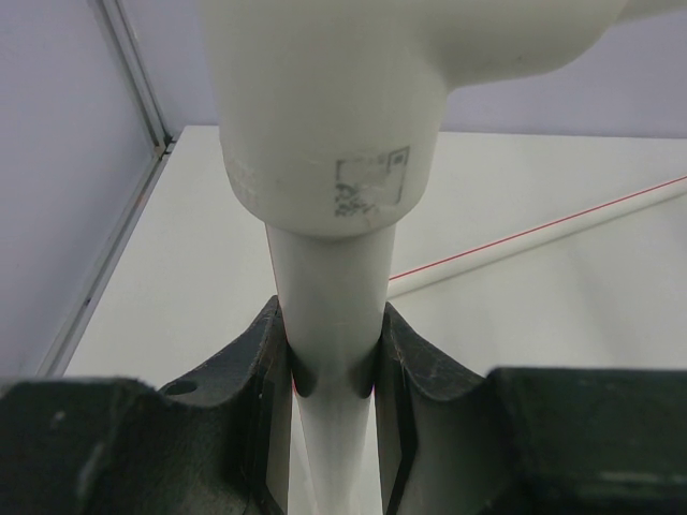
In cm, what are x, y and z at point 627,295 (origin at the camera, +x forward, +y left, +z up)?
(46.7, -31.6, -4.0)

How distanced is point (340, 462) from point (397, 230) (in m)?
0.393

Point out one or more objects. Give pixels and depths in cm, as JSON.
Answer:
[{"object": "white fitting", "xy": [323, 107], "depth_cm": 5.9}, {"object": "pipe", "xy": [327, 291], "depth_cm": 9.2}]

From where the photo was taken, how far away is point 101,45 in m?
0.547

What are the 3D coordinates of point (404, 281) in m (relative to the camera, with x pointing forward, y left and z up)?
(0.463, -0.065, -0.024)

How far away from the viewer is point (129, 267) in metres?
0.498

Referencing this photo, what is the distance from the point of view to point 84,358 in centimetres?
42.4

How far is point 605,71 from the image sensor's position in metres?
0.587

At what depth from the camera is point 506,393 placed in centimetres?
3.5

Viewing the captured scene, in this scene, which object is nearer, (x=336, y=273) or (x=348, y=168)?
(x=348, y=168)

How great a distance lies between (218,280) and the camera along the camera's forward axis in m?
0.485

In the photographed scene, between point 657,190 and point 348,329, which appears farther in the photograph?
point 657,190

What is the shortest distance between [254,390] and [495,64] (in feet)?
0.215

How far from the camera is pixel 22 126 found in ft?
1.413

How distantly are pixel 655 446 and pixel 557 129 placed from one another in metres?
0.738

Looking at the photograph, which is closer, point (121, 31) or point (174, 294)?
point (174, 294)

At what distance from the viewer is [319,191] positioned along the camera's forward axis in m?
0.069

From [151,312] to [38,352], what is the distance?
5.54 inches
